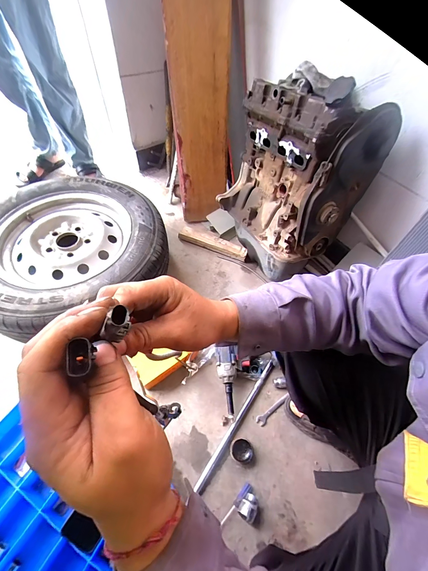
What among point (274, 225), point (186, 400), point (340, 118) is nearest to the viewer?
point (340, 118)

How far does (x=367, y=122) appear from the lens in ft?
1.84

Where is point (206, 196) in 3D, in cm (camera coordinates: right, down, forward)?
(-3.0, -36.7, 106.0)

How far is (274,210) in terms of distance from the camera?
80.9cm

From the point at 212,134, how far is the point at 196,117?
0.275 feet

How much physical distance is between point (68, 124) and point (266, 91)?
807 mm

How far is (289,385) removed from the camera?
1.464 feet

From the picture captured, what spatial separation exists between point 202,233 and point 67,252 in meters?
0.49

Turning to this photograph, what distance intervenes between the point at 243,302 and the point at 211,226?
83.7 cm

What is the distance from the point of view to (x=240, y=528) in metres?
0.59

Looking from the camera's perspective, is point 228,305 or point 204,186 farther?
point 204,186

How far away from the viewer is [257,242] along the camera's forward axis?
890mm

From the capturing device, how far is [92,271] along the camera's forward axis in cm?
77.5

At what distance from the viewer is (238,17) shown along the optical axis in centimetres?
85.5

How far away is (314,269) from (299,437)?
0.57 meters

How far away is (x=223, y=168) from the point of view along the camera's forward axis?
3.331 ft

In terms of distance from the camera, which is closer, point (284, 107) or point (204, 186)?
point (284, 107)

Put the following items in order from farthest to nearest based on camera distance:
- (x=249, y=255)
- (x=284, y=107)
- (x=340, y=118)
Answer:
(x=249, y=255)
(x=284, y=107)
(x=340, y=118)

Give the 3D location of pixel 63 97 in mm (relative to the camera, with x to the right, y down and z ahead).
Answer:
(-552, -690, 945)

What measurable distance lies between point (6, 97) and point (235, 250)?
1.04 meters

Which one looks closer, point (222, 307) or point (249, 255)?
point (222, 307)

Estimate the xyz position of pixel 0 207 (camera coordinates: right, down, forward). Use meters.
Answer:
(-0.679, -0.247, 0.818)

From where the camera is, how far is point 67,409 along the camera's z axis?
14.0 cm
